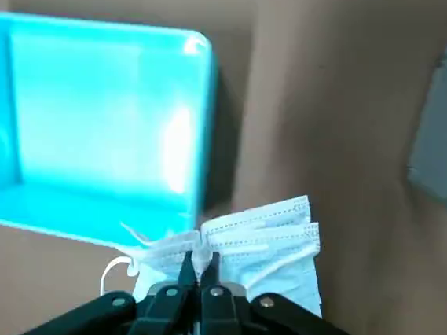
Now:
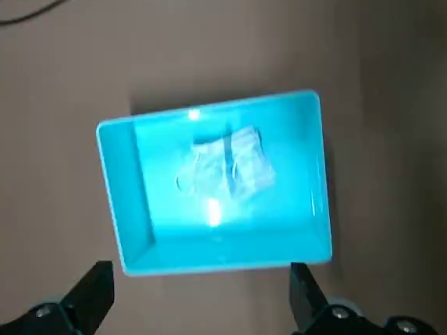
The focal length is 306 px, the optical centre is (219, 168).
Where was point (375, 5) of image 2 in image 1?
out of view
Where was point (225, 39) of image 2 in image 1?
out of view
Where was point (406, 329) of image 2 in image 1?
on the gripper
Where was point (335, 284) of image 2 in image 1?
hidden
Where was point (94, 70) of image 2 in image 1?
out of view
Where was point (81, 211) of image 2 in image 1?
out of view
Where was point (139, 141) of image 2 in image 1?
[16, 50]
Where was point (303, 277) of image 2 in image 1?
on the gripper
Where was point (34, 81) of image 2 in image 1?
out of view
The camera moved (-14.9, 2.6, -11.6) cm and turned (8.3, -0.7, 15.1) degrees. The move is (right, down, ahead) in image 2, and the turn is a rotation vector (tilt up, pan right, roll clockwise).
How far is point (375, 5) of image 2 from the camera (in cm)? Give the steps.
In image 1: out of view, so can't triangulate
Estimated depth: about 45.7 cm
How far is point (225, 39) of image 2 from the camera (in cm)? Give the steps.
In image 1: out of view, so can't triangulate
Estimated depth: about 49.1 cm
